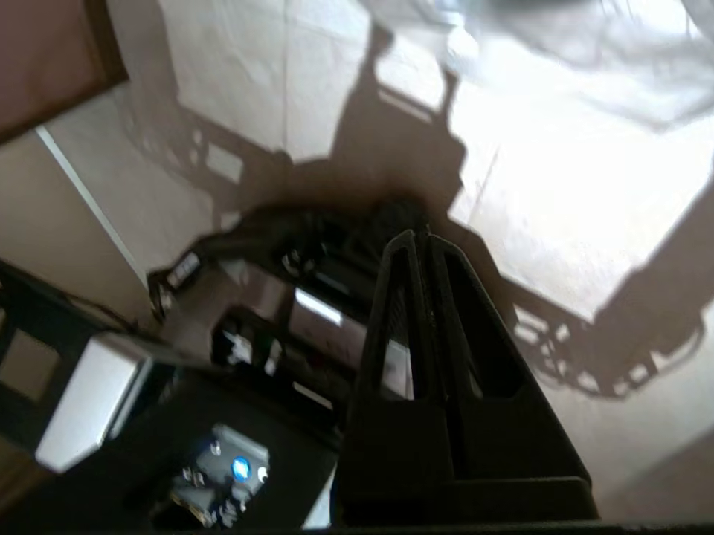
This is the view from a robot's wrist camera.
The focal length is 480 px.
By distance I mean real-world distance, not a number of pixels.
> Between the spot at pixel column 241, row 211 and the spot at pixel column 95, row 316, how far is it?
45.1 centimetres
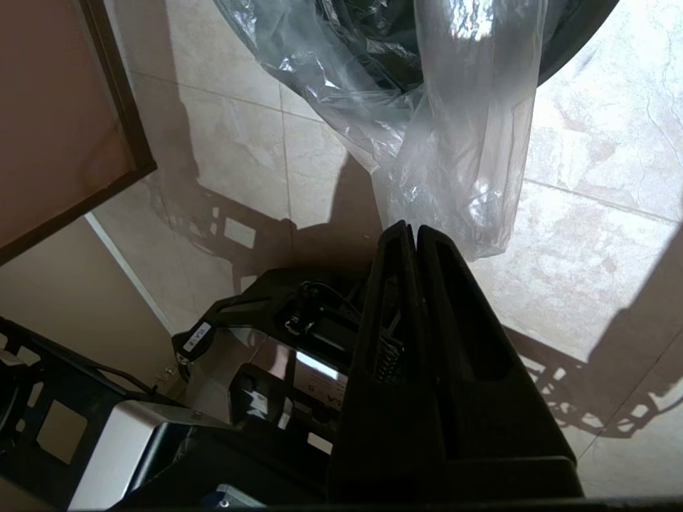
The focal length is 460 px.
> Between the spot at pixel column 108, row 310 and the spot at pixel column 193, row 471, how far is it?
90.8 centimetres
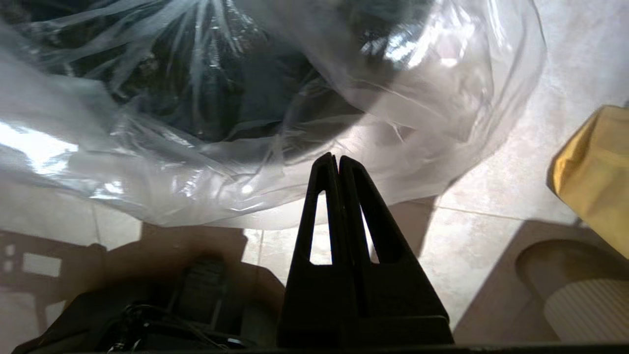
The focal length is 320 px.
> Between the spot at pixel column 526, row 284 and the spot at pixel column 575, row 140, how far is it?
29.9 centimetres
